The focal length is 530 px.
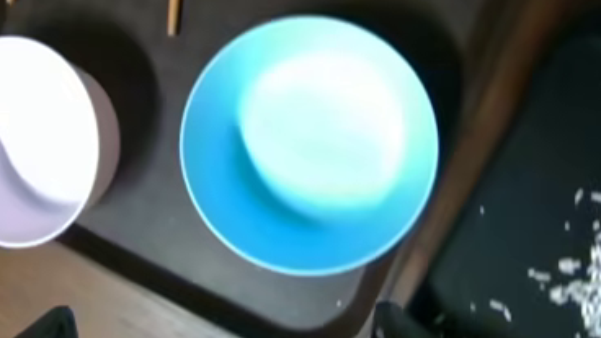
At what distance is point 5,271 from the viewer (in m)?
0.34

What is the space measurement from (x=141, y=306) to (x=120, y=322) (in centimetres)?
2.0

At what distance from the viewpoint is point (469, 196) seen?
0.928ft

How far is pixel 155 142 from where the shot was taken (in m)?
0.31

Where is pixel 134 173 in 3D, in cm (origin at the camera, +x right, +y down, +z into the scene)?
(-10.2, 0.3, 31.5)

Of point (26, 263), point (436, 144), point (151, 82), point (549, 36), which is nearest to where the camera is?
point (436, 144)

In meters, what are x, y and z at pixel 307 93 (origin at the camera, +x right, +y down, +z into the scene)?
(0.003, -0.040, 0.285)

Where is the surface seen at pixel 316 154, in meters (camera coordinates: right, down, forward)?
(0.007, -0.008, 0.290)

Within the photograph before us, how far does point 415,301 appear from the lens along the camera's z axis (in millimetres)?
292

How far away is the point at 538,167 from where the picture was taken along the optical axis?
27.7 cm

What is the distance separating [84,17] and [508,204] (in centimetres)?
26.3

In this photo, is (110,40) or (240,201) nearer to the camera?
(240,201)

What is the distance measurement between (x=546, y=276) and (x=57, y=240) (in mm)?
281

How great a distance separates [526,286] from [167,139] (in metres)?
0.20

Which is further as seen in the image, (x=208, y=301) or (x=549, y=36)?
(x=208, y=301)

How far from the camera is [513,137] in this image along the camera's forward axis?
27.7 cm

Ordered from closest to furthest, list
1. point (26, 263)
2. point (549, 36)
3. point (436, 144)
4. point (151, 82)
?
1. point (436, 144)
2. point (549, 36)
3. point (151, 82)
4. point (26, 263)

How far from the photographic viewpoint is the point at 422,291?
11.47 inches

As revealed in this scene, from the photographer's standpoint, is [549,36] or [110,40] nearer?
[549,36]

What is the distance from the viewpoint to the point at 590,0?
0.877 ft

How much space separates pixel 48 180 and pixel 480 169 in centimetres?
25.3

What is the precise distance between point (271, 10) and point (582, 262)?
0.20 m

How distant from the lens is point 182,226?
31.2 centimetres
